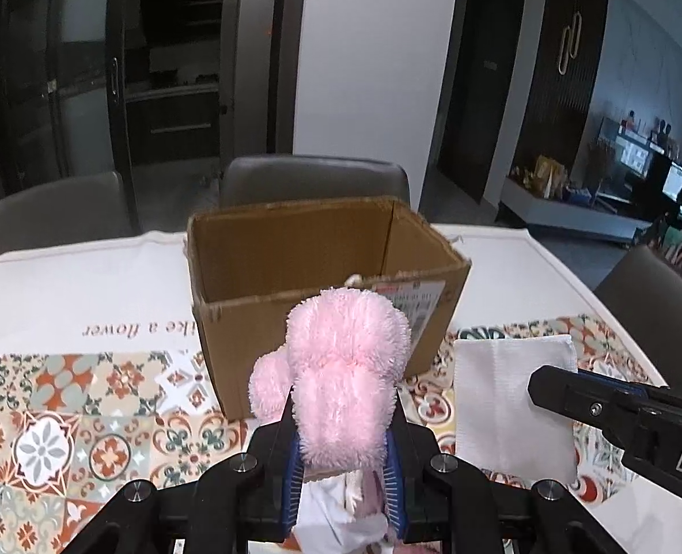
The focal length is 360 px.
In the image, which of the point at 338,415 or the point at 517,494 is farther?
the point at 338,415

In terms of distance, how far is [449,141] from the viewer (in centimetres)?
332.6

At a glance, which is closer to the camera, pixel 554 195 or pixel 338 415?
pixel 338 415

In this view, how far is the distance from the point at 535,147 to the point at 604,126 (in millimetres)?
766

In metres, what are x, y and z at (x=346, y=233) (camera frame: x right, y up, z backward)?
(0.006, 0.050, -0.406)

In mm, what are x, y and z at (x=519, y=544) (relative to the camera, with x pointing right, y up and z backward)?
(42, -61, -56)

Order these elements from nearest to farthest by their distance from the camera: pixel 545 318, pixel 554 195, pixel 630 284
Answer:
pixel 545 318 → pixel 630 284 → pixel 554 195

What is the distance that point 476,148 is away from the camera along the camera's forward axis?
9.453 ft

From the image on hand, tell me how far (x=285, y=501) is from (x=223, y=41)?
1.67m

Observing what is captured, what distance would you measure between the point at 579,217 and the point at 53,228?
2.98 m

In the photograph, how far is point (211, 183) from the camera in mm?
2658

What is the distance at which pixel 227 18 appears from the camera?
1164 millimetres

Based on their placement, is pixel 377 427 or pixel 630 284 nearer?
pixel 377 427

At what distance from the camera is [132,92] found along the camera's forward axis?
2.60 m

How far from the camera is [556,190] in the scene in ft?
7.11

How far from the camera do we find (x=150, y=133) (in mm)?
2773

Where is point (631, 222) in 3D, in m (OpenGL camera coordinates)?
(2.582, 0.561, -2.352)

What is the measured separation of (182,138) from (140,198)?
0.84 m

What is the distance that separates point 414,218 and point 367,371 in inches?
11.80

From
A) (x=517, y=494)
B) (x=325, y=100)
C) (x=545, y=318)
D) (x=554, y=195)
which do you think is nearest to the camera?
(x=517, y=494)

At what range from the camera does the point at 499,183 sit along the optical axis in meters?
2.57

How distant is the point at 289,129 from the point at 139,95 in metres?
2.29

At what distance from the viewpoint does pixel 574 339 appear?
456mm
